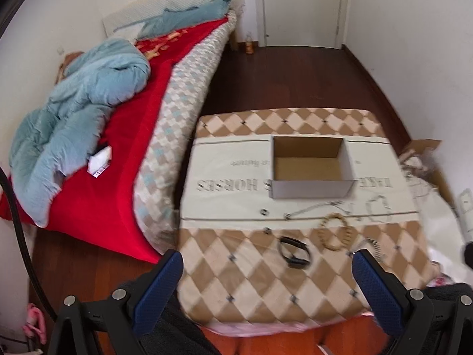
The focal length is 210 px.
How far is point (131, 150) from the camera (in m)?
0.489
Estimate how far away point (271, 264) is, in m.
0.386
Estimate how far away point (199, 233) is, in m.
0.421
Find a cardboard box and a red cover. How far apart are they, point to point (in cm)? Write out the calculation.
Cardboard box: pixel (310, 167), depth: about 49.5 cm
Red cover: pixel (92, 210), depth: about 43.0 cm
Difference in the image plane: about 61.4 cm
Depth difference = 49.5 - 43.0 = 6.5 cm
Distance = sqrt(difference in the image plane^2 + depth difference^2) = sqrt(61.4^2 + 6.5^2) = 61.7 cm
